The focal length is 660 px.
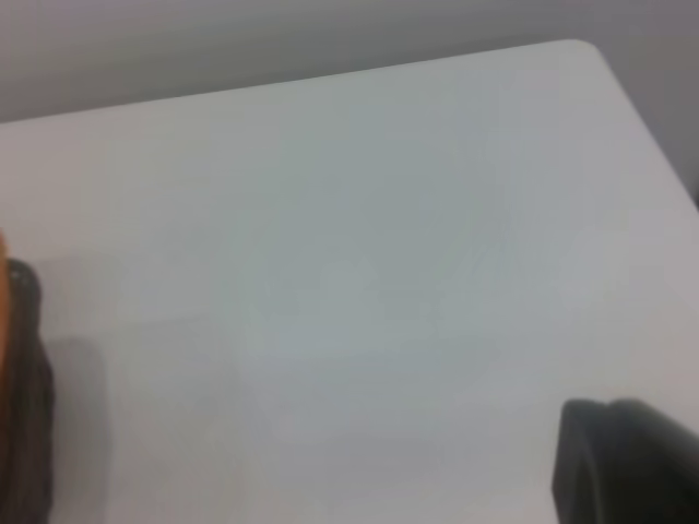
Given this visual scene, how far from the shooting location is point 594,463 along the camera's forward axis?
0.102m

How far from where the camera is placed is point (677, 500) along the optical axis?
8.9 centimetres

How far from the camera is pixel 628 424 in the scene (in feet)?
0.364

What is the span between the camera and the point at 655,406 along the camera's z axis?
373mm

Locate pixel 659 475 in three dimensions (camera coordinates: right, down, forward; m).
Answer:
(0.045, 0.030, 0.096)

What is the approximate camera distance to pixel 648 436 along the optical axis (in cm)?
10.7

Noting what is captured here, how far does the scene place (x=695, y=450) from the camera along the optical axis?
0.335 feet

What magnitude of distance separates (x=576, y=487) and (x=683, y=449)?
0.064 feet

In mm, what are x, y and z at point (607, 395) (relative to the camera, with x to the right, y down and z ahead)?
(150, 73, 380)

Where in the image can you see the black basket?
(22, 438)

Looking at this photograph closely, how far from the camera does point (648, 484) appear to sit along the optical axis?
3.67 inches

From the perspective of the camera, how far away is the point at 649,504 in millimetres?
88
